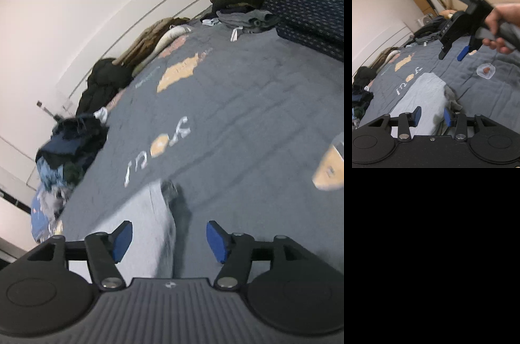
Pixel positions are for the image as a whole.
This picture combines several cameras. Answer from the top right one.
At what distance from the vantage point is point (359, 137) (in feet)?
0.151

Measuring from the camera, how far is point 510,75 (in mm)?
212

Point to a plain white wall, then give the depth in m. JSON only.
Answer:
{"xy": [365, 32], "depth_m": 1.234}

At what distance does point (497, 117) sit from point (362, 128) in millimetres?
226

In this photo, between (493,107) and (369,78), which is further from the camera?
(369,78)

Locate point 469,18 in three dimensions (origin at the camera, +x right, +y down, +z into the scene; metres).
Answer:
(0.071, -0.137, 0.159)

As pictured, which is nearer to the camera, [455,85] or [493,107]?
[493,107]

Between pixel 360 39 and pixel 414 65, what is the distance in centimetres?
150.7

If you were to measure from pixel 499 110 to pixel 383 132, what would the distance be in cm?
21.7

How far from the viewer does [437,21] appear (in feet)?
2.375

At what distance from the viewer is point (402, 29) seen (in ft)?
5.315

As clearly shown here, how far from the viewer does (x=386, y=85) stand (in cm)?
66.5

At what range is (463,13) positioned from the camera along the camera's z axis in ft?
0.495

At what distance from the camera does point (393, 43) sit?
1.582m

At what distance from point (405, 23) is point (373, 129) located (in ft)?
6.869

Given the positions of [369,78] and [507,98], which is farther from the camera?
[369,78]

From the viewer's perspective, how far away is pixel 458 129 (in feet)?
0.232

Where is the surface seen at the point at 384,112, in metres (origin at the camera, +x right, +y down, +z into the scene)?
(-0.252, 0.142, 0.414)

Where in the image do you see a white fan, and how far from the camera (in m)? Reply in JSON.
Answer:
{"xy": [425, 20], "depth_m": 1.578}
